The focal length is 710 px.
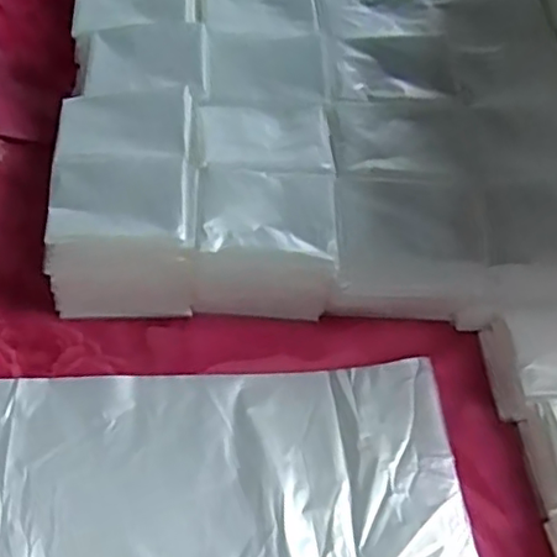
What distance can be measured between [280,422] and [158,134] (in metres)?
0.204

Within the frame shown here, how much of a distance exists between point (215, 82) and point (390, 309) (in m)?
0.198

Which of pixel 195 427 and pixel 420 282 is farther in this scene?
pixel 420 282

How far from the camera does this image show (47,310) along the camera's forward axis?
454 mm

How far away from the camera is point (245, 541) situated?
1.262 ft

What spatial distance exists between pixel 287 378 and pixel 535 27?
1.129 feet

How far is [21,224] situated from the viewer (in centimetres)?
48.2

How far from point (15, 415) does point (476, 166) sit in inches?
13.00

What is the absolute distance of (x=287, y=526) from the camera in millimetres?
394

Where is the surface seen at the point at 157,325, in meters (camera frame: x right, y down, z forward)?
(-0.080, 0.032, 0.459)

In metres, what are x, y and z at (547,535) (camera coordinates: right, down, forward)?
(0.153, 0.151, 0.422)

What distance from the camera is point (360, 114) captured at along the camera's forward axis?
52.3cm

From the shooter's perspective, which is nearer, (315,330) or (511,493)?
(511,493)

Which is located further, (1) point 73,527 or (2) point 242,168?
(2) point 242,168

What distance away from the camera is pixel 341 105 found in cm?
52.2

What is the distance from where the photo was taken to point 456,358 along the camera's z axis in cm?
48.5

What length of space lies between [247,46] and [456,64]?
0.150m

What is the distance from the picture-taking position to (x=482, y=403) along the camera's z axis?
1.539 feet

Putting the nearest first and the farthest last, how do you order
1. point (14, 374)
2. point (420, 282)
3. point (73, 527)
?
point (73, 527), point (14, 374), point (420, 282)

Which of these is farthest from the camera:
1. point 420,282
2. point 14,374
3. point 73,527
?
point 420,282

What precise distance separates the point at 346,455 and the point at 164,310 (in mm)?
147

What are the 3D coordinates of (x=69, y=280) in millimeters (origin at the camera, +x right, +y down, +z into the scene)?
(-133, 2, 441)

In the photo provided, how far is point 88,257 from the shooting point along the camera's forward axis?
0.432 metres
